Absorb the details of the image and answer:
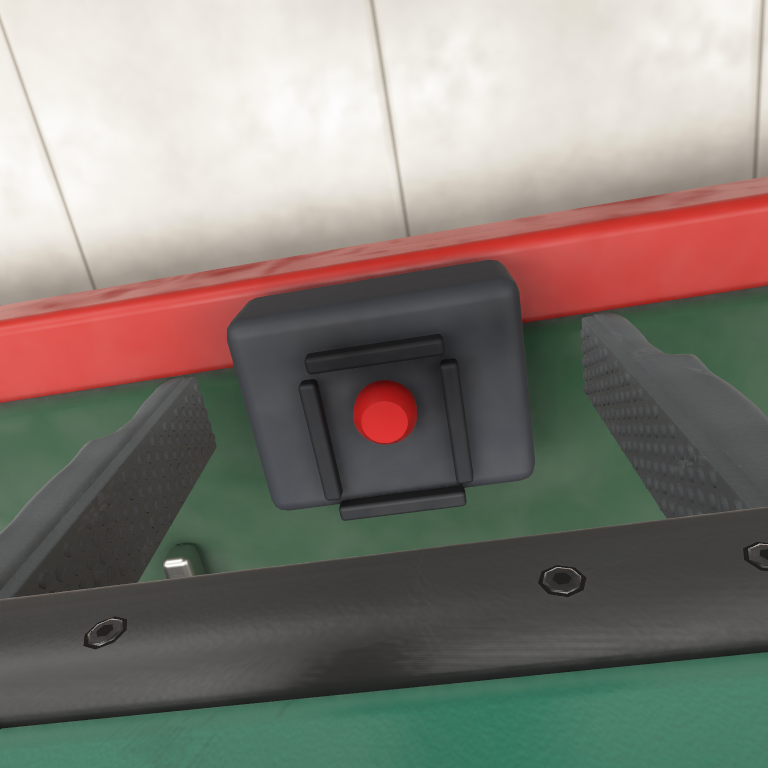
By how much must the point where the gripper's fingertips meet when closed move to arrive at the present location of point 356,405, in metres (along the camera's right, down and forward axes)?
(-0.014, 0.009, 0.091)

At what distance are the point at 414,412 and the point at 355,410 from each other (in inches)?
1.01

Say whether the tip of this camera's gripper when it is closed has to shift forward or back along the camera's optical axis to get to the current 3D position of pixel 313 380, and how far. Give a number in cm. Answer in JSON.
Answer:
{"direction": "forward", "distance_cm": 9.3}

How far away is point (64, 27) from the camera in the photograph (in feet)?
3.39

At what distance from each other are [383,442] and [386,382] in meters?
0.03

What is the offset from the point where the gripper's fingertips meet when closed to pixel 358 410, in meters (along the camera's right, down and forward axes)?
(-0.013, 0.011, 0.089)

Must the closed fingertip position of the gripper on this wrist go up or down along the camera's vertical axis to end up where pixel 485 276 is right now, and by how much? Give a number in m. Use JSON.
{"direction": "up", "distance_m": 0.046}

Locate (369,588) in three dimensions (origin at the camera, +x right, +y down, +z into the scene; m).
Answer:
(-0.002, 0.023, 0.070)

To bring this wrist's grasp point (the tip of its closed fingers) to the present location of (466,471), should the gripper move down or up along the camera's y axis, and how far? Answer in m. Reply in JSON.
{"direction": "down", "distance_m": 0.039}

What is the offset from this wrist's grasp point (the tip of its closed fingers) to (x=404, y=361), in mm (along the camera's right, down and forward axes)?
(7, -10, 91)

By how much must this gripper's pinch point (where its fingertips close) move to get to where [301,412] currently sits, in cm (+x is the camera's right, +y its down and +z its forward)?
(-3.9, 1.3, 10.2)

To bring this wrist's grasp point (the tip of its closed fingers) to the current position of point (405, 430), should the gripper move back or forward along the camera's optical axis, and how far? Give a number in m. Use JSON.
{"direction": "forward", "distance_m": 0.089}

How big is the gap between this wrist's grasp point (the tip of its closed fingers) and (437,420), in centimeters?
10.6

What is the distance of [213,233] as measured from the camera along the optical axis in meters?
1.15

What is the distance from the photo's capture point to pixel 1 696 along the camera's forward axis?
2.55 inches

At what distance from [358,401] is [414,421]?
2.6 centimetres

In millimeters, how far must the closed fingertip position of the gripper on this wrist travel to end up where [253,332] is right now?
109

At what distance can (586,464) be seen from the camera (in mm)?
350

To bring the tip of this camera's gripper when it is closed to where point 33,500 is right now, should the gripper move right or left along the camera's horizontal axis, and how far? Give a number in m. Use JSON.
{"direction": "left", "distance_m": 0.072}

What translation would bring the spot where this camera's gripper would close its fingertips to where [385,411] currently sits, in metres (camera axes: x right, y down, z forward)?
(-0.001, 0.011, 0.086)
